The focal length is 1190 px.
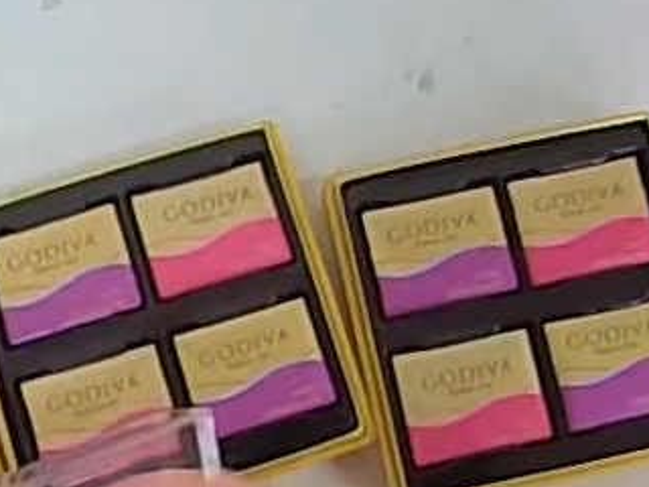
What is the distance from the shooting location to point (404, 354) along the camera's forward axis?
330 mm

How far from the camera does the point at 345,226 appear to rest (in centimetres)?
33.9

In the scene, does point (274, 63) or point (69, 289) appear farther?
point (274, 63)

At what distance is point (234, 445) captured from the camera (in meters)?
0.324

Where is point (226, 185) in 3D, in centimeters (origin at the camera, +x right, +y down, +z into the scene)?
(-2.8, -1.7, 34.2)

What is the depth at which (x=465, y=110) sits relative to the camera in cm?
37.3

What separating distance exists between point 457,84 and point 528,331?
88mm

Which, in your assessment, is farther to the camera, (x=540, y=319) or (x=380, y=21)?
(x=380, y=21)

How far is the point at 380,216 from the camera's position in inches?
13.36

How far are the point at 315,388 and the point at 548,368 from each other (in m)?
0.065

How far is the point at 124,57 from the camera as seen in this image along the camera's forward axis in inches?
14.88

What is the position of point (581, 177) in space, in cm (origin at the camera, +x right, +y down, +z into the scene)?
(7.4, -1.9, 34.2)

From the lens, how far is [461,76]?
376 millimetres

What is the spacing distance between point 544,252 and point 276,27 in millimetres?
114

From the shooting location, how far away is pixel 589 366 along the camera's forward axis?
12.97 inches

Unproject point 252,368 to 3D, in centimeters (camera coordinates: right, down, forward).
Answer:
(-2.0, 3.5, 32.9)

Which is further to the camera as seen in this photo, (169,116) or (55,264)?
(169,116)

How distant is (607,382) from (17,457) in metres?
0.163

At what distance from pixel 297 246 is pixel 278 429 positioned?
5.2cm

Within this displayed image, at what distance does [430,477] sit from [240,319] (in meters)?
0.068

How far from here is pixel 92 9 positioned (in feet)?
1.249
